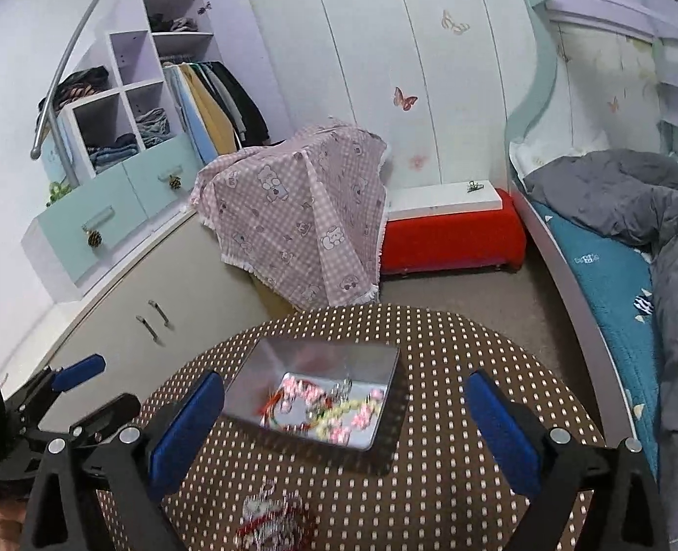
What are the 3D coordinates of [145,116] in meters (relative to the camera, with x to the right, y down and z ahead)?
(-0.770, -0.643, 0.903)

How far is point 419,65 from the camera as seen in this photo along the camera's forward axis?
1182 mm

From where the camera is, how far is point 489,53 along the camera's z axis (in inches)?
40.64

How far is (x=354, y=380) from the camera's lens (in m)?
0.291

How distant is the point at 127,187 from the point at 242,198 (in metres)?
0.427

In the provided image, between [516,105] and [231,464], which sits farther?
[516,105]

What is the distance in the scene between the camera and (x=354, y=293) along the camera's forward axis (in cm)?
101.6

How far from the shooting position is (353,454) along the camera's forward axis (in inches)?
7.15

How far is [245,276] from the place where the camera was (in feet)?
4.138

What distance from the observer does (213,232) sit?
1097mm

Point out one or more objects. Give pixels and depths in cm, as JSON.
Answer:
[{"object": "round brown polka-dot table", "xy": [467, 361], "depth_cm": 27.2}, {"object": "grey metal tin", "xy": [271, 355], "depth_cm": 30.2}]

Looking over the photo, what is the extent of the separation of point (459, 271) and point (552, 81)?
45.56 inches

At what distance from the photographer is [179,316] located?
0.907 m

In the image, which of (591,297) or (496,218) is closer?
(591,297)

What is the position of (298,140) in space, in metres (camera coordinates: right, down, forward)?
(-0.166, -0.556, 1.155)

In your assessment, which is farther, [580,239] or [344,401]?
[580,239]

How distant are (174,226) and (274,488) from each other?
93.9 cm

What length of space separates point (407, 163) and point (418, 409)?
1.478m
